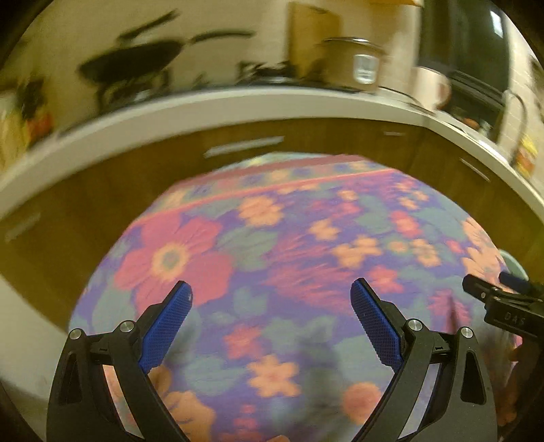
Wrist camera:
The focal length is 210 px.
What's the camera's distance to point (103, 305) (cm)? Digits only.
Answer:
14.2
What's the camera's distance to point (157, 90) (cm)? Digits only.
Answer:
38.4
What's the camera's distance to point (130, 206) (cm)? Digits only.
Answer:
30.2
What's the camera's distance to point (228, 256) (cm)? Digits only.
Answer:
19.5
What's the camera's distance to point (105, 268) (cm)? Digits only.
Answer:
17.2
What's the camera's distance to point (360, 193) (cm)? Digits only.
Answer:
27.8
